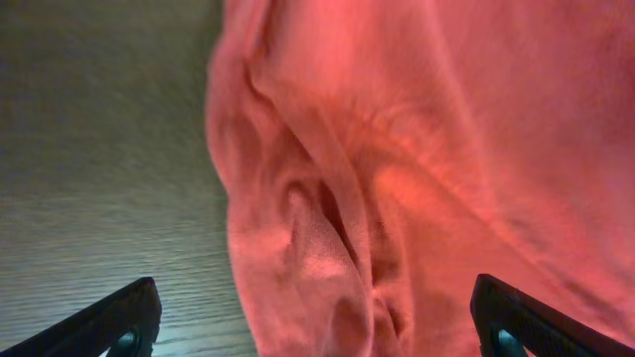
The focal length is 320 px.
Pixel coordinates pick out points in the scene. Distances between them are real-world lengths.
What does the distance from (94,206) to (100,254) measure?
22 mm

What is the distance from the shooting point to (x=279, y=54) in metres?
0.144

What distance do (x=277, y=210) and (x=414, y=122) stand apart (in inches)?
2.94

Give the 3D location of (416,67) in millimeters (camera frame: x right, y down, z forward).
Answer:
(44, -51, 146)

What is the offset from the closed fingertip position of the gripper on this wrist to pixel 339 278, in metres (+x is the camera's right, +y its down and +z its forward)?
(0.011, 0.011, 0.050)

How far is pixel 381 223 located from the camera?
0.495ft

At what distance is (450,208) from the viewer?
0.151m

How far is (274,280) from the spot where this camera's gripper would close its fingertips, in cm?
5.9

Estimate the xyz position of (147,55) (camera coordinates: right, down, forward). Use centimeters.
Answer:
(-7.7, -5.5, 14.3)

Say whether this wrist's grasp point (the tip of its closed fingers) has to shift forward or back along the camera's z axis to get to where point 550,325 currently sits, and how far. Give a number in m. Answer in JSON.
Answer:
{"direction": "back", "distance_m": 0.030}

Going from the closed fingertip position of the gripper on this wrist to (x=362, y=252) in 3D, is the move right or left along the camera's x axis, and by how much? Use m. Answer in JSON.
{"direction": "right", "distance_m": 0.021}

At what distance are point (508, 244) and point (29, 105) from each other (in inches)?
9.05

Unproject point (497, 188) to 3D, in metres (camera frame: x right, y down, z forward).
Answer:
(0.084, 0.005, 0.150)

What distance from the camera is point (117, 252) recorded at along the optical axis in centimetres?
14.9

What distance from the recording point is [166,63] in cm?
14.3

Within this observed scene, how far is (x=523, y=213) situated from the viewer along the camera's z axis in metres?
0.151

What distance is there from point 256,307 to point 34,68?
147 mm

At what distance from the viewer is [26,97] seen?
143 millimetres

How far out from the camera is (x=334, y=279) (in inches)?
5.73

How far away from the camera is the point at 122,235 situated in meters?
0.148

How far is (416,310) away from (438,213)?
4.8 centimetres

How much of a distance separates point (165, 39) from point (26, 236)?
11.1 centimetres
